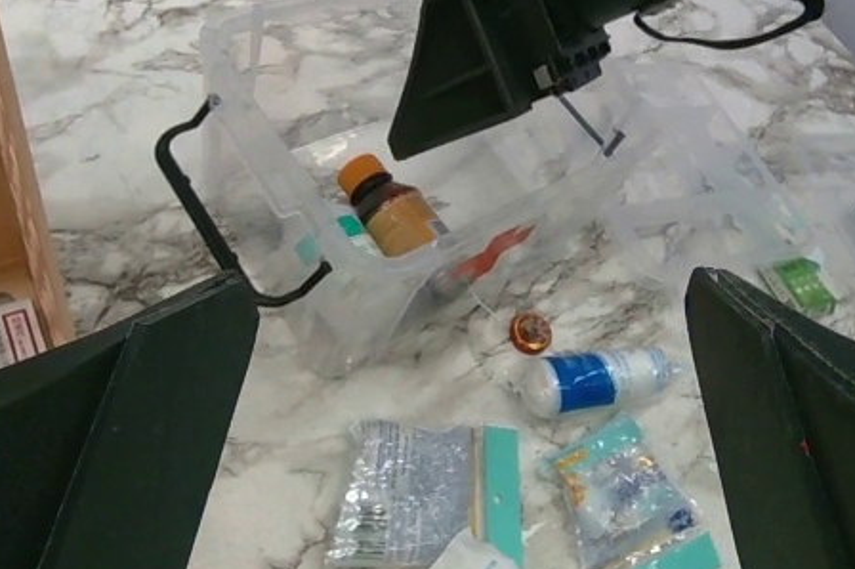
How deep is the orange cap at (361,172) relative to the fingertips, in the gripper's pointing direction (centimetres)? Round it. 22 cm
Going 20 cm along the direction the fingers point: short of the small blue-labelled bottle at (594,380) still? no
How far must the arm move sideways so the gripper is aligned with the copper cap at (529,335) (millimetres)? 23 mm to the right
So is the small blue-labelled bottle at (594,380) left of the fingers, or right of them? right
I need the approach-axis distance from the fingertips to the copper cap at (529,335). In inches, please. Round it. 6 in
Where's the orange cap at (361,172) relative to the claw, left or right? left
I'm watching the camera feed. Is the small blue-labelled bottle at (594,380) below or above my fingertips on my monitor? below
